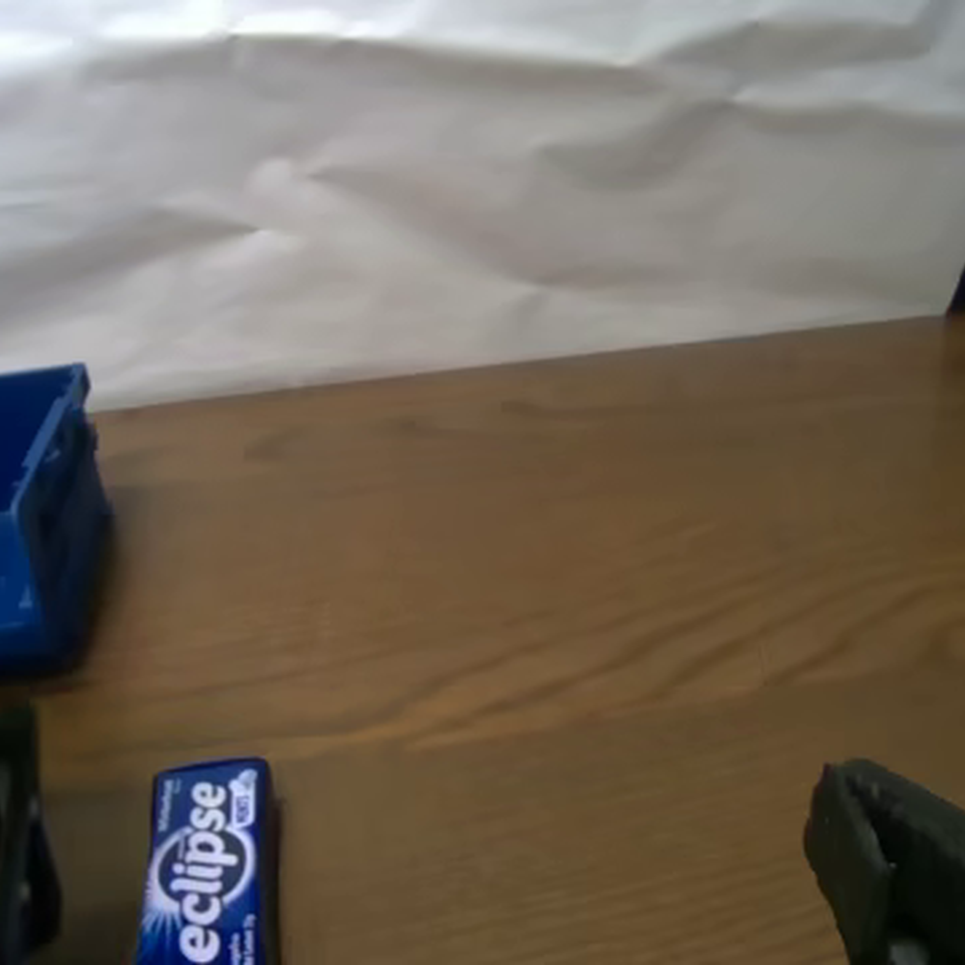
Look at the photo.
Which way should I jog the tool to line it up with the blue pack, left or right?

left

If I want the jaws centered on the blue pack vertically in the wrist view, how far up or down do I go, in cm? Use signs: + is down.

+14.9

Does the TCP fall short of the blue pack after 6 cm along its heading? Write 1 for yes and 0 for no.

1

